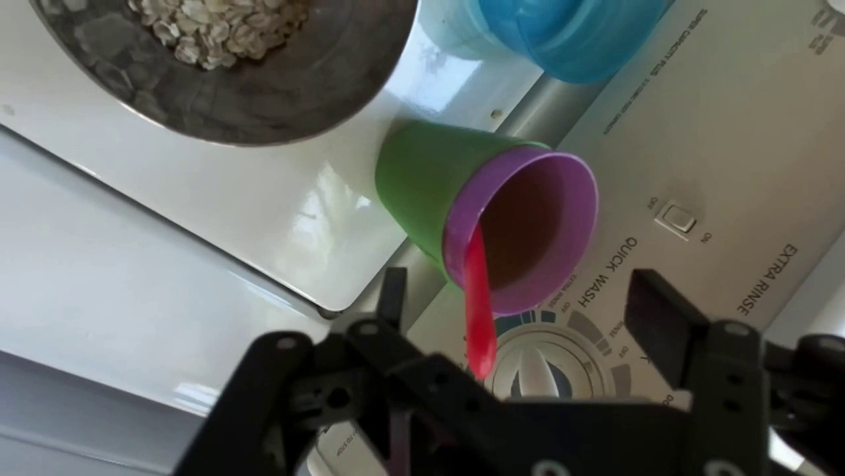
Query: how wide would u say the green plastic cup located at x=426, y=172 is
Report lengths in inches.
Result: 2.5
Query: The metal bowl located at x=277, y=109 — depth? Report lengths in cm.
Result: 18.5
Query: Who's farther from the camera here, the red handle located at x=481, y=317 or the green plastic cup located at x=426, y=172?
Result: green plastic cup
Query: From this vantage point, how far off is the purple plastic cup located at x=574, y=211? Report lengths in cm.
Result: 23.3
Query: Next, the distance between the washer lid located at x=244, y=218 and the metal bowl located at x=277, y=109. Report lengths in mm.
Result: 82
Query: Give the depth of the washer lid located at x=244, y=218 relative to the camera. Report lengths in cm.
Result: 24.8
